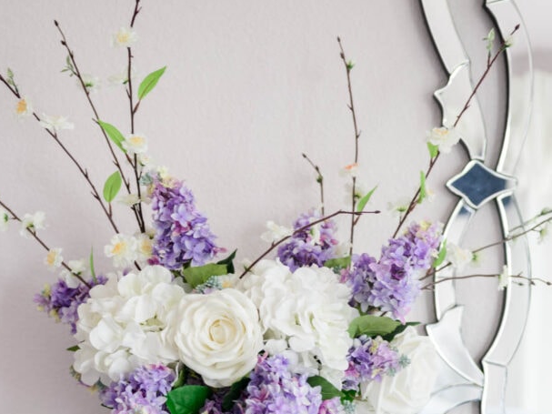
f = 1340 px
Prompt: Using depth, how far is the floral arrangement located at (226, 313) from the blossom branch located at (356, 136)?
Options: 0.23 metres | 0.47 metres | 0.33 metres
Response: 0.33 metres

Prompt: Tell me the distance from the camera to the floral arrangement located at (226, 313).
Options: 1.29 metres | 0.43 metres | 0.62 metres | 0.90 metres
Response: 1.29 metres

